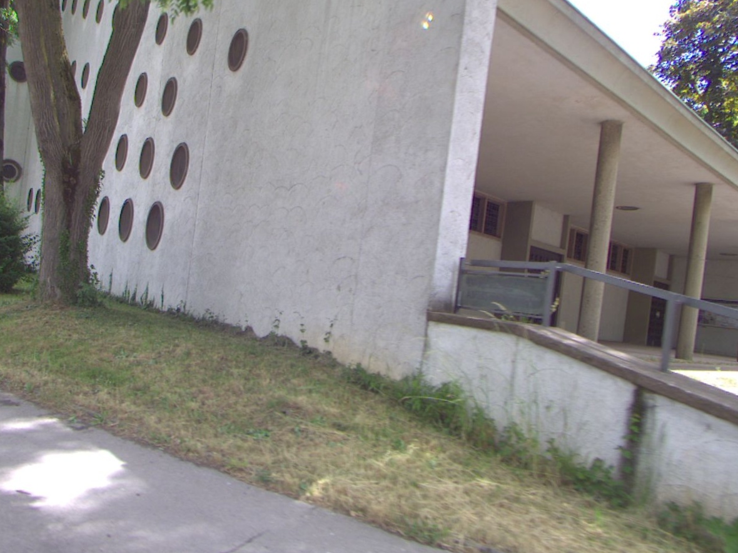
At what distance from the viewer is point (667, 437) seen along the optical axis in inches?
166

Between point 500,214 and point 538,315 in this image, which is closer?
point 538,315

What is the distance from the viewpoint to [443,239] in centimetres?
595

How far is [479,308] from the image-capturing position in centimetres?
588

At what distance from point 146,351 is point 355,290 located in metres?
2.45

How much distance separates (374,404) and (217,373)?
1662 mm

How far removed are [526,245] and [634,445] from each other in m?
13.6

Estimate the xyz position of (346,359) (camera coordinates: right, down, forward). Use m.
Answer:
(-0.26, 0.91, 7.01)

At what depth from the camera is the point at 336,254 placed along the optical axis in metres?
7.39

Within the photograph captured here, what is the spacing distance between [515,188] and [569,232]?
3.92 meters

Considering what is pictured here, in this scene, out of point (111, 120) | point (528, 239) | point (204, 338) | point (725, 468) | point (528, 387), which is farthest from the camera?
point (528, 239)

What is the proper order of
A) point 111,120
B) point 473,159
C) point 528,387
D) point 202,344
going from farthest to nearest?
point 111,120 → point 202,344 → point 473,159 → point 528,387

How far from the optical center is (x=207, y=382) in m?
5.80

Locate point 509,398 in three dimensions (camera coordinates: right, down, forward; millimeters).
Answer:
(1109, 949, 5102)

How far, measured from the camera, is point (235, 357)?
6661 millimetres

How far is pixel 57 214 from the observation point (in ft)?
28.7

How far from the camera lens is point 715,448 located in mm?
4010

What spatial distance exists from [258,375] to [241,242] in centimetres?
367

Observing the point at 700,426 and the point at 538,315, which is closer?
the point at 700,426

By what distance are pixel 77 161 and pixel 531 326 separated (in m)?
6.95

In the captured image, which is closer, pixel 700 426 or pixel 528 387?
pixel 700 426

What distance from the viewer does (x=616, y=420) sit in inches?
176

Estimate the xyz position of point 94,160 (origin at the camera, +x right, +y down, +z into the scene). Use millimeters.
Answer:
(-4114, -1682, 8858)
